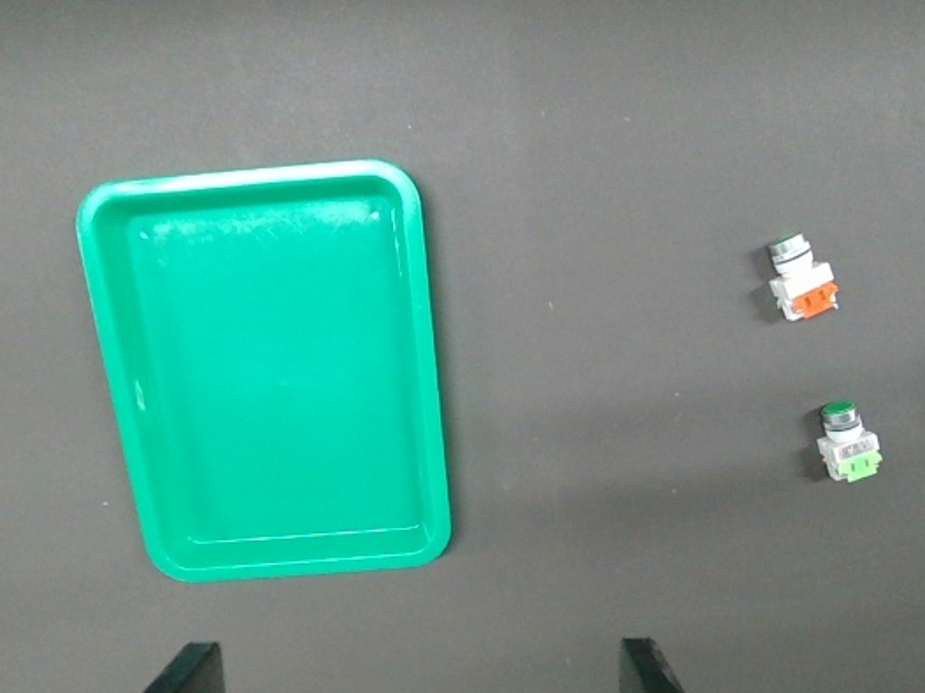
Q: How wide is the empty green tray, so I know how far to open the claw, in centimetres? Just the number.
A: 26.7
Q: How far is the empty green tray at pixel column 269, row 369 away from the pale-green button at pixel column 848, row 442, in centimetres? Just the number.
A: 48.6
